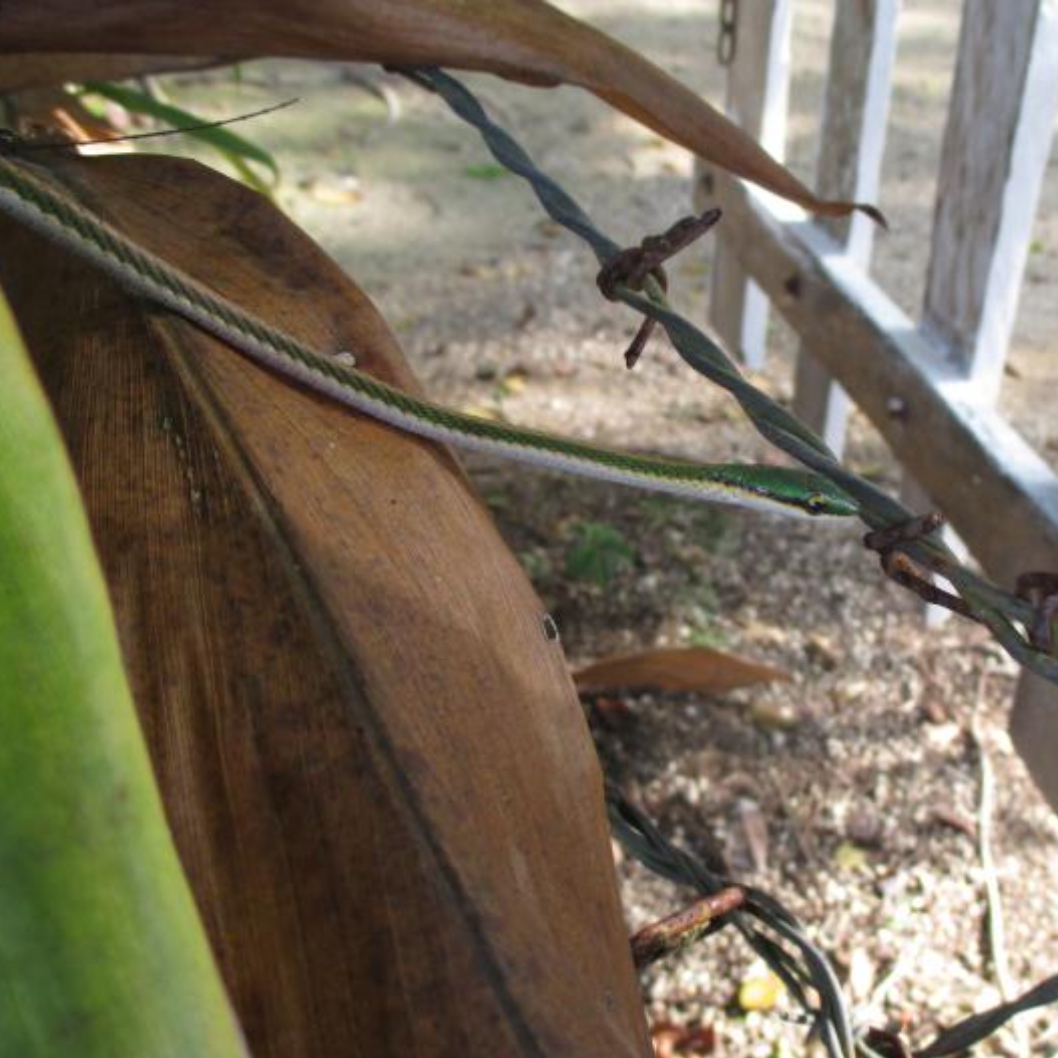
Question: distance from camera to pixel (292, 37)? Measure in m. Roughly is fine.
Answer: about 0.47 metres

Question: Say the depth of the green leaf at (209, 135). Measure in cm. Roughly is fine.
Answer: about 69 centimetres

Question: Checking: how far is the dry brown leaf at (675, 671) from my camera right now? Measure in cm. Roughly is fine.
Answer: about 74 centimetres

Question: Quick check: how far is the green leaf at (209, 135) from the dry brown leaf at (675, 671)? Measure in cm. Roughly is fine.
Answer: about 24 centimetres

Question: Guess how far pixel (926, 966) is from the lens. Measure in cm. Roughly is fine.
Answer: about 68 centimetres

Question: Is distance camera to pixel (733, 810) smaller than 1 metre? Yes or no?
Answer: yes

